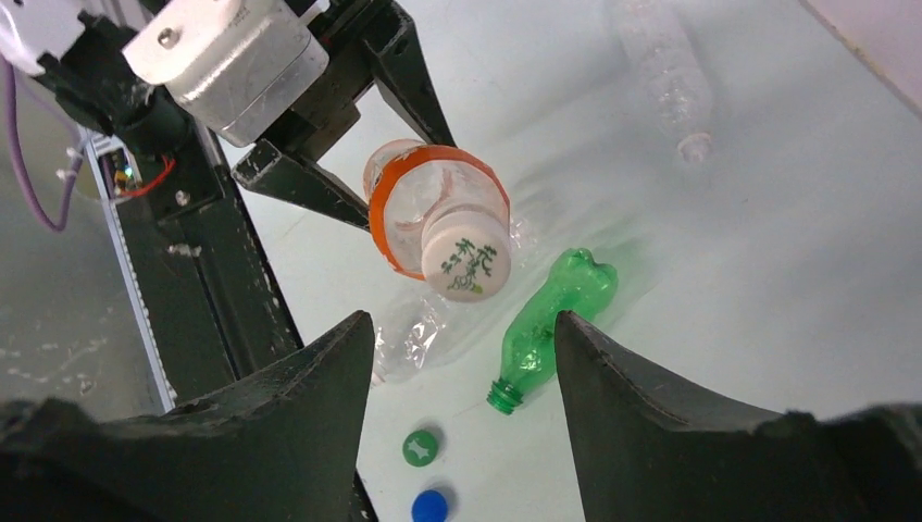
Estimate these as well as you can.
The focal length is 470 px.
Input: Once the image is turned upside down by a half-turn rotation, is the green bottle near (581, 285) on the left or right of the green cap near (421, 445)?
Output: Left
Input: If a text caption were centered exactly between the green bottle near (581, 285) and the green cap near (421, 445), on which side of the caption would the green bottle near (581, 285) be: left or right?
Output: Right
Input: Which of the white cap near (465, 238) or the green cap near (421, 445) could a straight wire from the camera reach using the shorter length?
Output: The white cap
